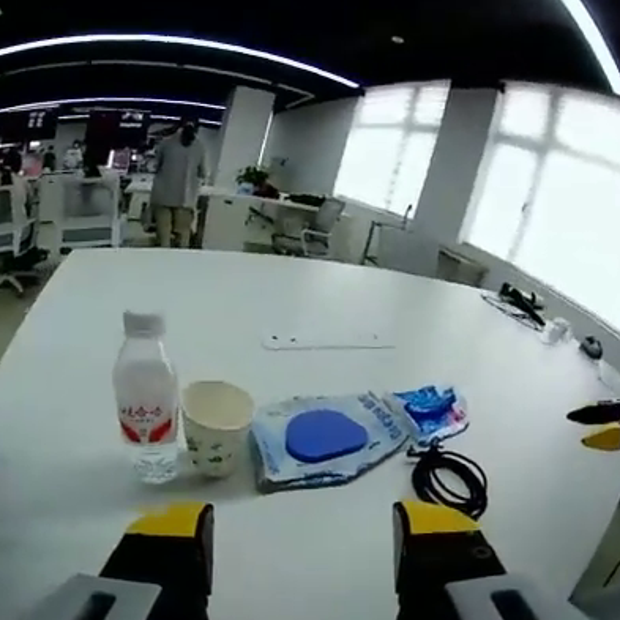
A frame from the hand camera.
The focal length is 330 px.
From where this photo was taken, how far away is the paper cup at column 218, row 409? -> 29.0 cm.
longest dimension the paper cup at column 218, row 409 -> 9.5 cm.
